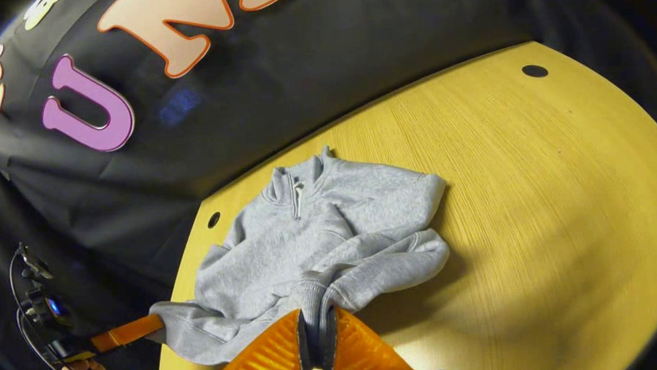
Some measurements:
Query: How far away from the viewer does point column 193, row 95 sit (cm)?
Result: 46.7cm.
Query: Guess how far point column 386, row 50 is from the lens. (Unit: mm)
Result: 421mm.
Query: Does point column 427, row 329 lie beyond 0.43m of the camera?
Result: No.
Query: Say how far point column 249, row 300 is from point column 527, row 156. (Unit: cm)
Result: 45.8cm.
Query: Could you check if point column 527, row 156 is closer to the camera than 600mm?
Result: Yes.
